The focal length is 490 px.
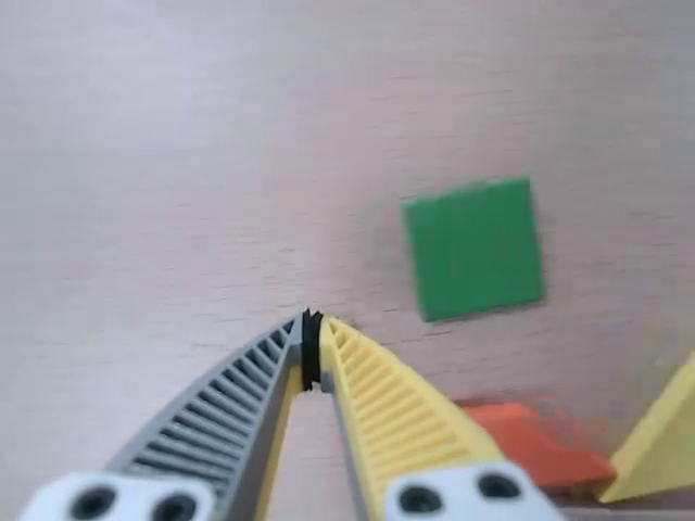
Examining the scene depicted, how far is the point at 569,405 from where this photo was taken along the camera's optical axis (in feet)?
0.453

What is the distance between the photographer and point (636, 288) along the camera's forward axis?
134mm

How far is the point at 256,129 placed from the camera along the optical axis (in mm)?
133

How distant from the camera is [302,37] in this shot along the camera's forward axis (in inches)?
5.06

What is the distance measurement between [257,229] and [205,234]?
0.015 metres

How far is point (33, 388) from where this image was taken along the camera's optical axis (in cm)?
14.4

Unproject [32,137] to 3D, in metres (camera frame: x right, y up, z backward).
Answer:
(-0.082, 0.032, -0.135)

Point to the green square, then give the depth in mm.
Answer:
[475,248], 130 mm

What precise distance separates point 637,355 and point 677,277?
24 mm

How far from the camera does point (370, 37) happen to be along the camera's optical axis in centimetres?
12.9

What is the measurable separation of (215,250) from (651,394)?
127 millimetres

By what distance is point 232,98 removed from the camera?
0.131 m

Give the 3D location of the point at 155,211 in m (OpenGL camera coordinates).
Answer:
(-0.050, 0.012, -0.137)

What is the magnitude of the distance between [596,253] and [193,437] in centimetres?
11.1

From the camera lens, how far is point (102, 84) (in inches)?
5.17
